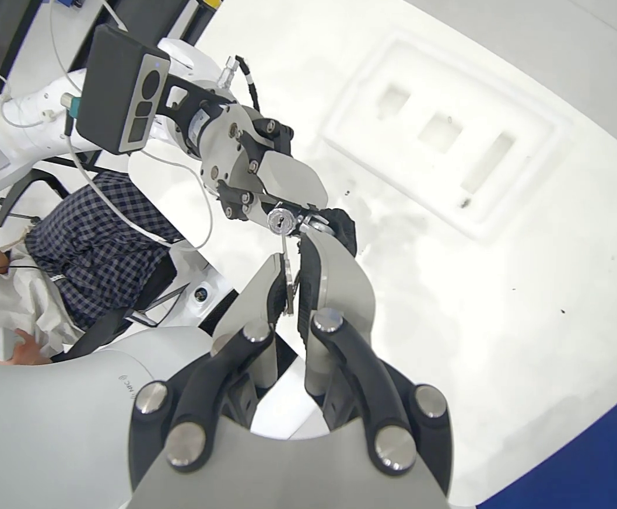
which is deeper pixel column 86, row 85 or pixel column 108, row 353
Pixel column 108, row 353.
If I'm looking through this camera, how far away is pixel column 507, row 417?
441 millimetres.
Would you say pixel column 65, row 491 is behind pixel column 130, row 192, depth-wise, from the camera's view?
No.
